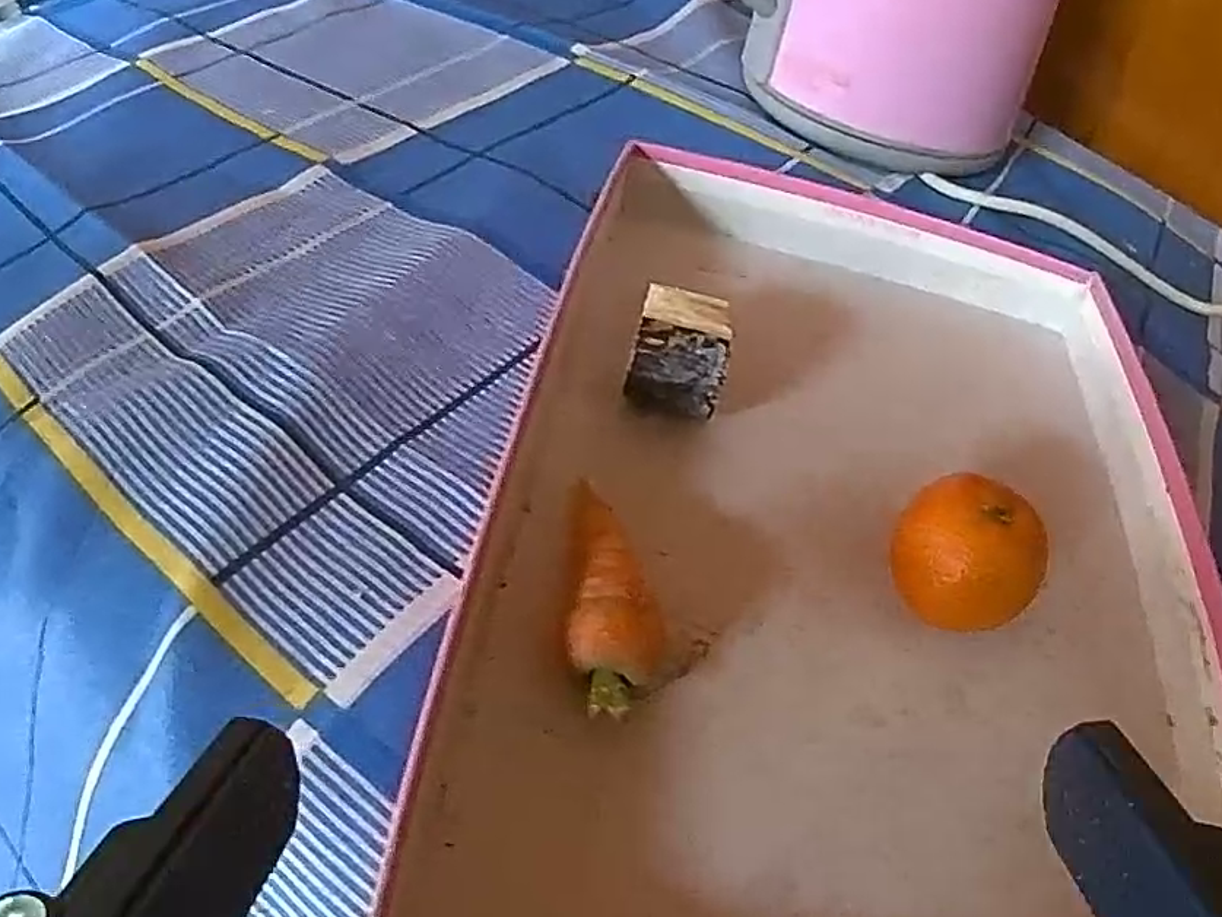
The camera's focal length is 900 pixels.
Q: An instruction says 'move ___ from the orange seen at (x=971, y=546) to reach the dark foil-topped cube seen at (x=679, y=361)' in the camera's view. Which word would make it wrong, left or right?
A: right
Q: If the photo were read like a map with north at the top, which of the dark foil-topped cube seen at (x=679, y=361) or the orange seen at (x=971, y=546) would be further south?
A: the orange
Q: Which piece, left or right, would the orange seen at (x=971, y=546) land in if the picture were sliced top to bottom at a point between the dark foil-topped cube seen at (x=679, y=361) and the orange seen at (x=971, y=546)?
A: right
